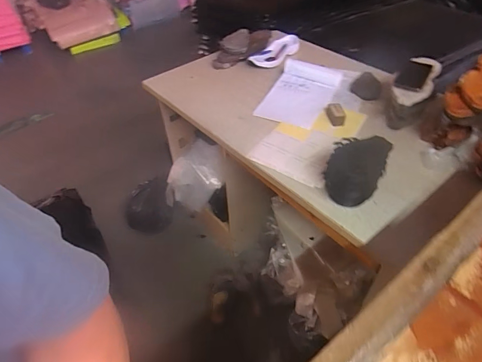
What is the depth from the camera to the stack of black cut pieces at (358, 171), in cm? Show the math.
Edges: (375, 135), (342, 206)
Real size parallel to the image plane ≈ 17.7 cm
Apparent size = √((375 - 342)² + (206 - 135)²) = 78 px
Focal length ≈ 340 px
Distance from the camera = focal length × real size / apparent size = 340 × 17.7 / 78 = 77.2 cm
